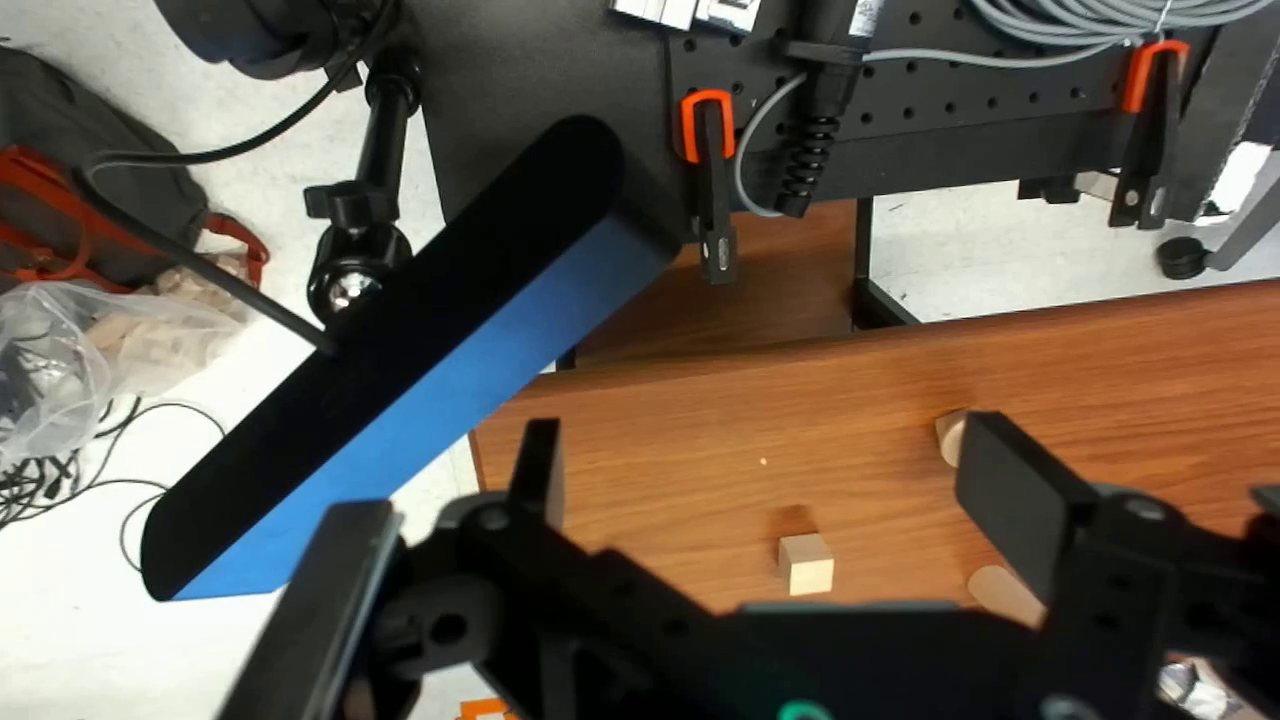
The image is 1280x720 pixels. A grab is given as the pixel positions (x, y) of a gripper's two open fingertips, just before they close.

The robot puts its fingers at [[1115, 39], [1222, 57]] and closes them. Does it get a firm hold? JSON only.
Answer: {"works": false, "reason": "off_balance"}

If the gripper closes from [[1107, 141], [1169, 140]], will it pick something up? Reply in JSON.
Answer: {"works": true}

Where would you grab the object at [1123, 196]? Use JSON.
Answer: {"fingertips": [[1086, 162], [1182, 132]]}

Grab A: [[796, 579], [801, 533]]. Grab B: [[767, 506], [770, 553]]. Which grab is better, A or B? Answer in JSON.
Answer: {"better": "A", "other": "finger_hits_object"}

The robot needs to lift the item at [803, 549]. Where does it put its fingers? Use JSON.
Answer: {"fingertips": [[765, 562], [835, 551]]}

